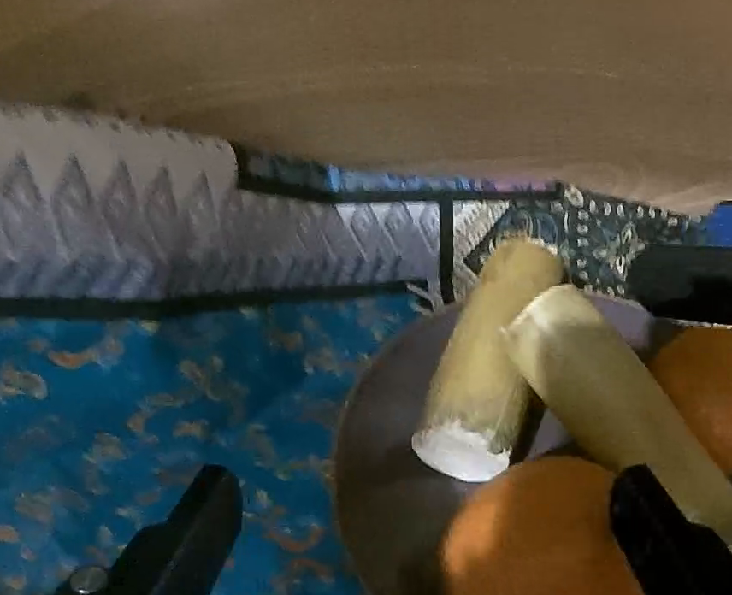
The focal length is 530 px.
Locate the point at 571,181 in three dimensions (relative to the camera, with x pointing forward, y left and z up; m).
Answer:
(0.287, -0.119, 0.070)

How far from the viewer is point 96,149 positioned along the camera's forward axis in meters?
0.137

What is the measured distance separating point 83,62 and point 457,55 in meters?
0.180

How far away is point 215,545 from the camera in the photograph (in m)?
0.094

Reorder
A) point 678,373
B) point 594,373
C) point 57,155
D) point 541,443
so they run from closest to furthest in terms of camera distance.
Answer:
point 57,155 < point 594,373 < point 678,373 < point 541,443

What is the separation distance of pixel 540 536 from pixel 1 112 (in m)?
0.173

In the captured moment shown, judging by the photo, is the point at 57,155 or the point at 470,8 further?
the point at 470,8

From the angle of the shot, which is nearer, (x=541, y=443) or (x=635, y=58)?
(x=541, y=443)

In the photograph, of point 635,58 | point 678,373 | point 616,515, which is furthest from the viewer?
point 635,58

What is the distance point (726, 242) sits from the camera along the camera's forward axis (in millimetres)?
145

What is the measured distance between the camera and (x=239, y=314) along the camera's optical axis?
0.672 feet

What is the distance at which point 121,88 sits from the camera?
216mm

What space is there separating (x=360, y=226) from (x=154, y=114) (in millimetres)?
117

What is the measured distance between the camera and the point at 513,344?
0.530 feet

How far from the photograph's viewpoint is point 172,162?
0.534 feet

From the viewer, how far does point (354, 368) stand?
24.5 cm

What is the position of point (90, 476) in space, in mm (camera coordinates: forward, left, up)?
(178, 111, -68)

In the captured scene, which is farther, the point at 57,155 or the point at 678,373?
the point at 678,373

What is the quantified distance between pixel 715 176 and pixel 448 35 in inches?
8.55

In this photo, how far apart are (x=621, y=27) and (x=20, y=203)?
28.0 cm

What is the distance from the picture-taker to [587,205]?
0.284m

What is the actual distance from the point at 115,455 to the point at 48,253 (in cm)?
9.2

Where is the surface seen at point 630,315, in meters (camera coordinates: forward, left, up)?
(0.232, -0.128, -0.007)
